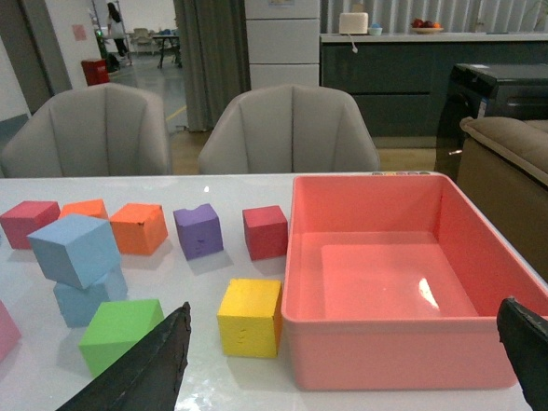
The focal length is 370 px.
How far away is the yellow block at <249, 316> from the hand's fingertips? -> Approx. 29.1 cm.
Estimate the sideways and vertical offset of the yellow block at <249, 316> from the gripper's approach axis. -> Left 5.9 cm / down 19.7 cm.
